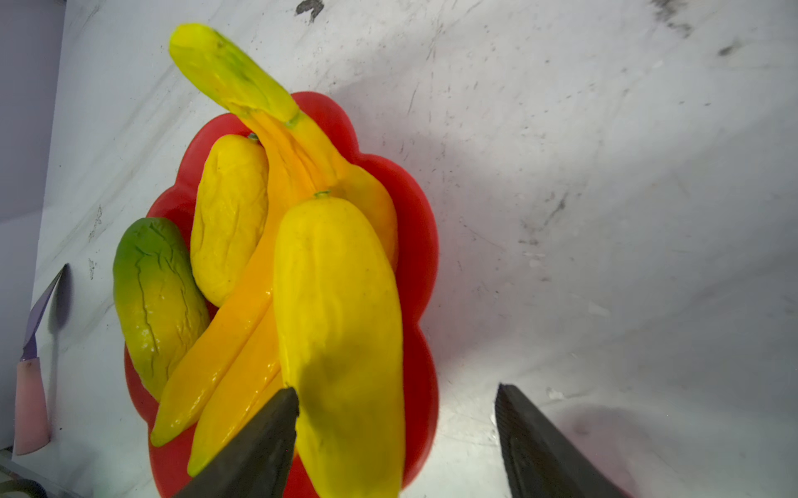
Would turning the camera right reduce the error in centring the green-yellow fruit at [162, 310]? no
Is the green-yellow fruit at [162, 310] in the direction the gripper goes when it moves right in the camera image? no
